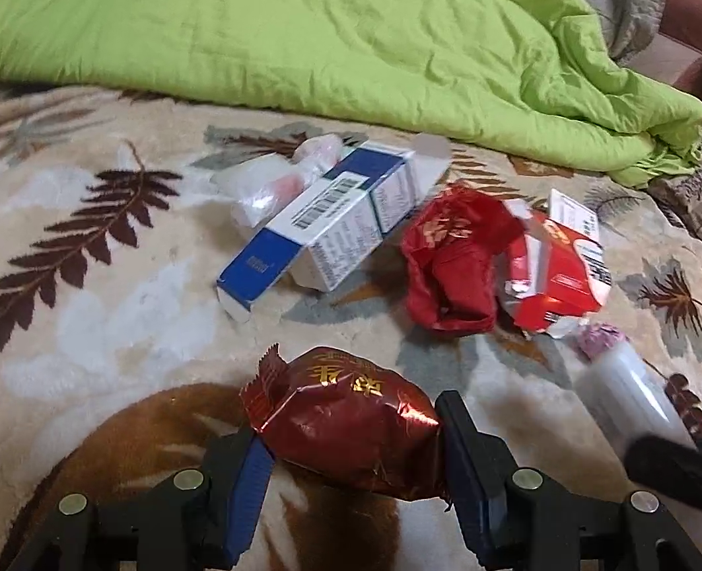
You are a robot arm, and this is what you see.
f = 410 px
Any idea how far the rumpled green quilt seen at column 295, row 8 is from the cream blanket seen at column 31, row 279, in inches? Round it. About 16 in apart.
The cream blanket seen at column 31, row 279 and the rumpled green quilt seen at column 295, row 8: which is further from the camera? I think the rumpled green quilt.
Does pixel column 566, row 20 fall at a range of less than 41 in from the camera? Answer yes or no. Yes
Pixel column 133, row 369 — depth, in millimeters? Roughly 141 mm.
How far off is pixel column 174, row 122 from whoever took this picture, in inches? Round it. Looks like 13 in.
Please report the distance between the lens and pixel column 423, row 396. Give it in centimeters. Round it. Somewhere near 11 cm.
